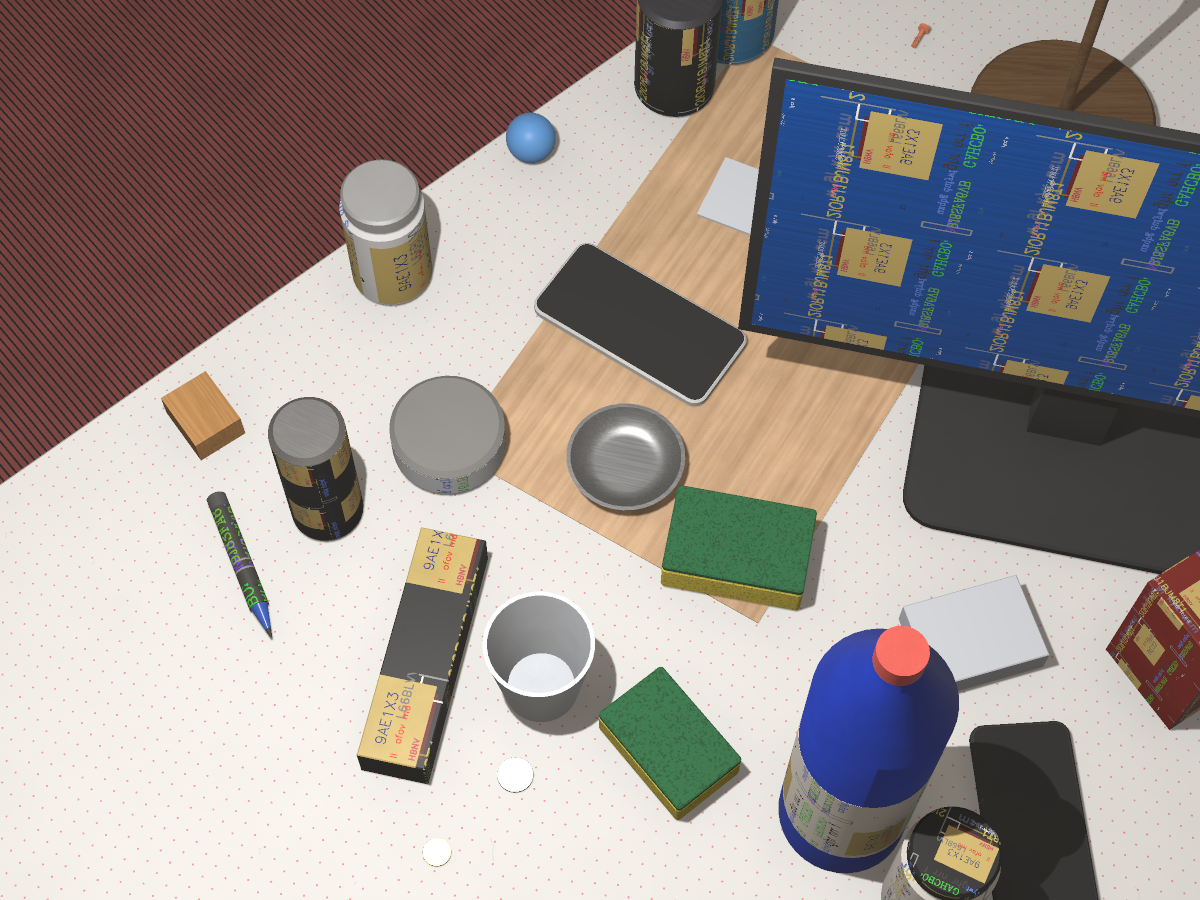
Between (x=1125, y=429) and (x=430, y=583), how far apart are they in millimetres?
532

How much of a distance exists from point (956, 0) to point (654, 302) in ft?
1.296

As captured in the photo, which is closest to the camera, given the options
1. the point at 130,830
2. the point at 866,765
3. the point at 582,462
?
the point at 866,765

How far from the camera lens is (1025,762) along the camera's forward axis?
1.446m

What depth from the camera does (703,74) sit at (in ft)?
5.411

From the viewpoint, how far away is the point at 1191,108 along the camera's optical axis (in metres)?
1.700

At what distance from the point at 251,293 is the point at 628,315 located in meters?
0.946

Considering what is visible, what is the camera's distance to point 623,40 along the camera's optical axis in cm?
260.4

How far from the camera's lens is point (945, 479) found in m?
1.539

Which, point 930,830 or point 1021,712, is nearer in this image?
point 930,830

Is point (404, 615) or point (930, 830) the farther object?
point (404, 615)

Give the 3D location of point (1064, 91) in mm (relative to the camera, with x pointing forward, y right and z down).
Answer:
(1653, 369, -285)

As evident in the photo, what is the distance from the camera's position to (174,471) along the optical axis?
61.04 inches

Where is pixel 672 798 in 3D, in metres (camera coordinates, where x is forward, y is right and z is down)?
(1.411, 0.049, 0.236)

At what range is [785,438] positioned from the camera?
1564mm

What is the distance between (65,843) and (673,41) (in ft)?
2.433

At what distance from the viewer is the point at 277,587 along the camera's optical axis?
151.0cm

